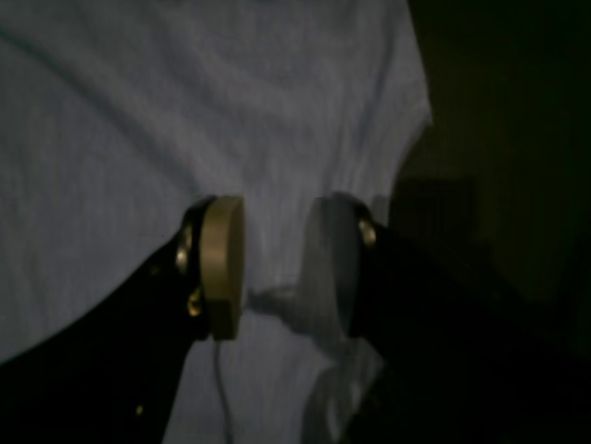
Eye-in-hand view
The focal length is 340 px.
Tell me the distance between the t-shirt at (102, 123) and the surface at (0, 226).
approx. 11.5 cm

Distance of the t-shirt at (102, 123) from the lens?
approx. 26.0 cm

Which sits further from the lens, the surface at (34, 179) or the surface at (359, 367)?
the surface at (34, 179)

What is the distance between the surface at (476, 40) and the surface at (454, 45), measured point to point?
approx. 1.5 cm

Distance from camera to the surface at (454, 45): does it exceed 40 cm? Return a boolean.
false

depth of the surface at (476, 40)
approx. 23.0 cm

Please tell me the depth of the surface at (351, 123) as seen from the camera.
approx. 23.0 cm

